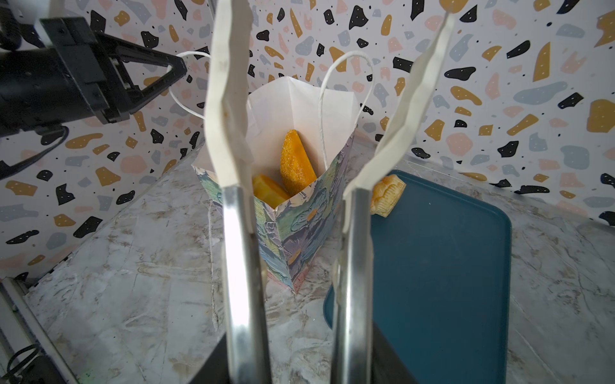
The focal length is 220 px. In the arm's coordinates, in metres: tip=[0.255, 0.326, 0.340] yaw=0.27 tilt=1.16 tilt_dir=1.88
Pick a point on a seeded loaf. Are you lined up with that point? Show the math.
Seeded loaf: pixel (296, 162)
Going straight down, the gripper lands at: (316, 363)
Gap right in the picture ≈ -0.017 m
Gap up in the picture ≈ 0.245 m
Picture right, in the arm's axes = (cos(yaw), sin(yaw)) = (cos(0.27), sin(0.27)) = (0.964, 0.267)
Picture up, in the arm's axes = (-sin(yaw), cos(yaw)) = (-0.267, 0.964)
Move = gap right × picture right + gap up × picture up = -0.017 × (0.964, 0.267) + 0.245 × (-0.267, 0.964) = (-0.082, 0.232) m
Goal = tip + move = (0.255, 0.326) + (-0.082, 0.232) = (0.173, 0.558) m
Distance to move = √((-0.082)² + 0.232²) = 0.246 m
Lined up (within 0.02 m)? 0.246 ≥ 0.02, so no
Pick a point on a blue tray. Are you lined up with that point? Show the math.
Blue tray: pixel (449, 266)
Going straight down, the gripper lands at: (316, 363)
Gap right in the picture ≈ 0.260 m
Gap up in the picture ≈ 0.134 m
Picture right, in the arm's axes = (cos(yaw), sin(yaw)) = (cos(0.27), sin(0.27)) = (0.964, 0.267)
Picture up, in the arm's axes = (-sin(yaw), cos(yaw)) = (-0.267, 0.964)
Move = gap right × picture right + gap up × picture up = 0.260 × (0.964, 0.267) + 0.134 × (-0.267, 0.964) = (0.215, 0.199) m
Goal = tip + move = (0.255, 0.326) + (0.215, 0.199) = (0.470, 0.525) m
Distance to move = √(0.215² + 0.199²) = 0.293 m
Lined up (within 0.02 m)? 0.293 ≥ 0.02, so no
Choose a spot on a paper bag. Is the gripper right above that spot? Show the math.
Paper bag: pixel (309, 230)
Going straight down, the gripper lands at: (316, 363)
Gap right in the picture ≈ 0.001 m
Gap up in the picture ≈ 0.117 m
Picture right, in the arm's axes = (cos(yaw), sin(yaw)) = (cos(0.27), sin(0.27)) = (0.964, 0.267)
Picture up, in the arm's axes = (-sin(yaw), cos(yaw)) = (-0.267, 0.964)
Move = gap right × picture right + gap up × picture up = 0.001 × (0.964, 0.267) + 0.117 × (-0.267, 0.964) = (-0.030, 0.113) m
Goal = tip + move = (0.255, 0.326) + (-0.030, 0.113) = (0.225, 0.439) m
Distance to move = √((-0.030)² + 0.113²) = 0.117 m
Lined up (within 0.02 m)? 0.117 ≥ 0.02, so no
